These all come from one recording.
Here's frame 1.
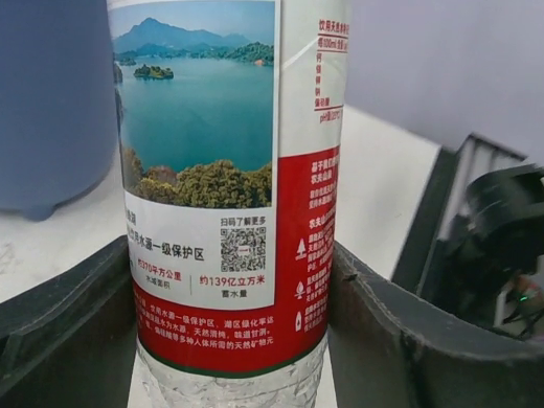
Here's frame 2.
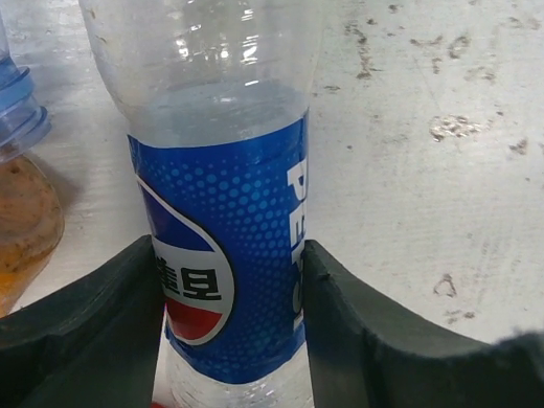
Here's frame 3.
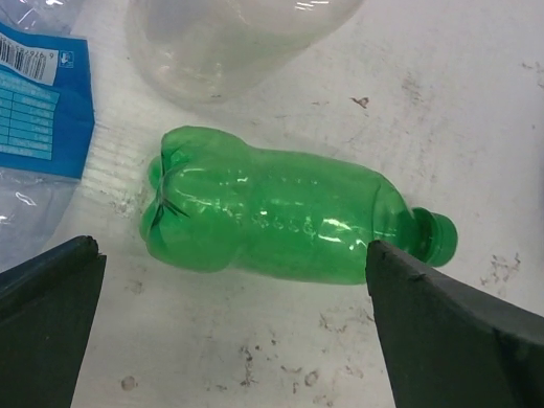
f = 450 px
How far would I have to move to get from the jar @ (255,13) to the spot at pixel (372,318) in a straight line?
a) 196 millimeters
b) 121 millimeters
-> a
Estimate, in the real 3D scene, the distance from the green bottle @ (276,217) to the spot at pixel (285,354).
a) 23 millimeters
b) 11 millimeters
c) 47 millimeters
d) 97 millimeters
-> d
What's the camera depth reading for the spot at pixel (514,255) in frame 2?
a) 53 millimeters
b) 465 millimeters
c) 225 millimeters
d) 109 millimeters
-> c
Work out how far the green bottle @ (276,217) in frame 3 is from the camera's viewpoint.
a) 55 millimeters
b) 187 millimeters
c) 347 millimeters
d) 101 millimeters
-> b
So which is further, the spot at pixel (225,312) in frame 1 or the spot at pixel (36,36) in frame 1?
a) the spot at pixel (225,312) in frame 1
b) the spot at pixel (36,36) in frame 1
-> b
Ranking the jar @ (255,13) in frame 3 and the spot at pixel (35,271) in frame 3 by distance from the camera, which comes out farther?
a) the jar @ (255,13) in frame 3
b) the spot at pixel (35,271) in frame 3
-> a
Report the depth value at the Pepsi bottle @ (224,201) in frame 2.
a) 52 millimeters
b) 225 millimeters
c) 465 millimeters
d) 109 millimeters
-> d
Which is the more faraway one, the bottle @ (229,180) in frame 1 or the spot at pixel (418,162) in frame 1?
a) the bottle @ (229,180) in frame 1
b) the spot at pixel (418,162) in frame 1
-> b
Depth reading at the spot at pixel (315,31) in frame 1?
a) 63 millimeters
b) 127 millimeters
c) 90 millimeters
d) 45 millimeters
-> c
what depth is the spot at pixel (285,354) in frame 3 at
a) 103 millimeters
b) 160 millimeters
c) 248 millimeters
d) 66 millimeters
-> c
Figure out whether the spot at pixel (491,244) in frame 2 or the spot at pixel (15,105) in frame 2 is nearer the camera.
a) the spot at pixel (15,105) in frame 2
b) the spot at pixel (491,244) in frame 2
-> a
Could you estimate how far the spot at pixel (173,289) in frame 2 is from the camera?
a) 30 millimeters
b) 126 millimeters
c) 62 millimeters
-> b
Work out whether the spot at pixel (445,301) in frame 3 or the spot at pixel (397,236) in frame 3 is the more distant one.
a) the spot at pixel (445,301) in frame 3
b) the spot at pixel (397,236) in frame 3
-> b
